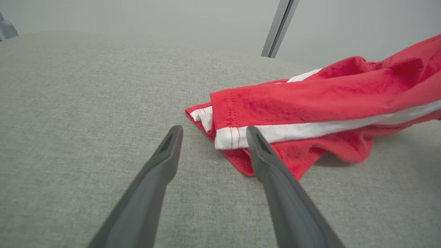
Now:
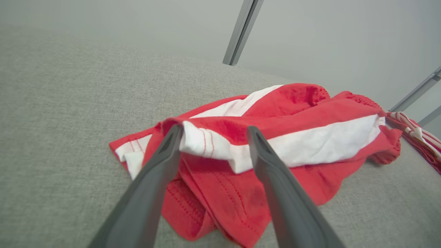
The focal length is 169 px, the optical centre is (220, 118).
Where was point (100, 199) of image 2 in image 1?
[184, 143]
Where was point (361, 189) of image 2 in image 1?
[401, 162]
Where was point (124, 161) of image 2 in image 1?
[197, 120]
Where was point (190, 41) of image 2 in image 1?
[229, 39]
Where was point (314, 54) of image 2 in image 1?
[357, 44]
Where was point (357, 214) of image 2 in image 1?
[395, 180]
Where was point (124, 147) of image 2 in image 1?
[196, 112]
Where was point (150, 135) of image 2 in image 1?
[211, 106]
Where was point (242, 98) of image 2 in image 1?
[283, 82]
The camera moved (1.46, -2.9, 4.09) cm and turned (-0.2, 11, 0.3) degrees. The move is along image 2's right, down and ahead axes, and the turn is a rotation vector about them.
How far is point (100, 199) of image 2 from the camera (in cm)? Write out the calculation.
Match in image 1: (184, 143)
Lens distortion: small
With the camera's turn undone = (184, 143) rotated by (0.2, -11, -0.3) degrees = (148, 144)
Shift in y = 144 − 199 = -55 px
Pixels from centre = 144 − 118 = 26 px
Depth = (focal length × move down − pixels from centre × move ahead) ÷ shift = (169 × (-2.9) − 26 × 4.09) ÷ (-55) = (-490.1 − 106.34) ÷ (-55) = -596.44 ÷ (-55) = 10.8 cm
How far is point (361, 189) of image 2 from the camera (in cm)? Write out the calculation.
Match in image 1: (401, 162)
Lens distortion: too large to triangulate
Estimated depth ≈ 17.7 cm
